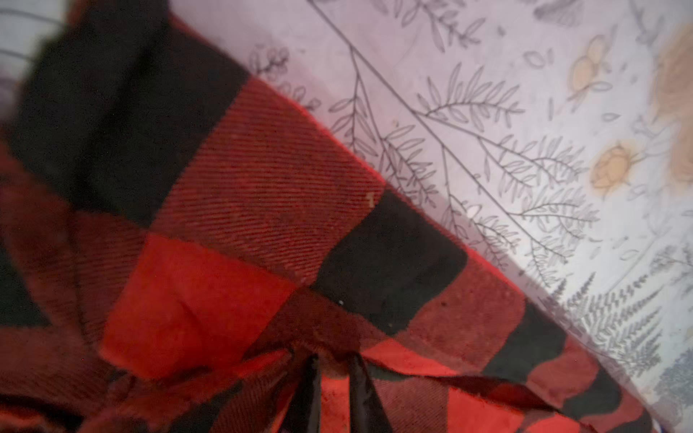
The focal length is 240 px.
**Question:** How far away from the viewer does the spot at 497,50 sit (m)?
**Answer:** Approximately 0.068 m.

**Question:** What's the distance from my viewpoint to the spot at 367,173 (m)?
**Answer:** It's about 0.070 m away.

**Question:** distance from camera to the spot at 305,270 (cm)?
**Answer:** Approximately 7.6 cm.

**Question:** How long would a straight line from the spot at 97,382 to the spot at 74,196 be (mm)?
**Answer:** Roughly 50 mm in a straight line.

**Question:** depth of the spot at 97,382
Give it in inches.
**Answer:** Estimated at 2.7 in.

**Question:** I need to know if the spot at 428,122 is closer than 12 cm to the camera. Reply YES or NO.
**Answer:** YES

